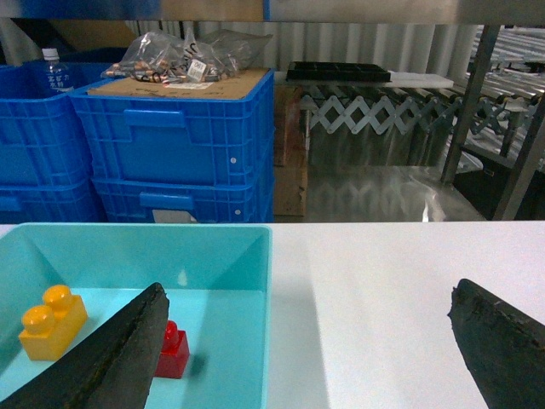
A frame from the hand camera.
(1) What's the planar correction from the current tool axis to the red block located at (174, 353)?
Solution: 10.9 centimeters left; 21.0 centimeters down
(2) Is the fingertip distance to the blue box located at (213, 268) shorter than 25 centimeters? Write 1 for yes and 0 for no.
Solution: 0
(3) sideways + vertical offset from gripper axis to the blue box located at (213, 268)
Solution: 9.5 centimeters left; 21.3 centimeters down
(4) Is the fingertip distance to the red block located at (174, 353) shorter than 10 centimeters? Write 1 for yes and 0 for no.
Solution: 0
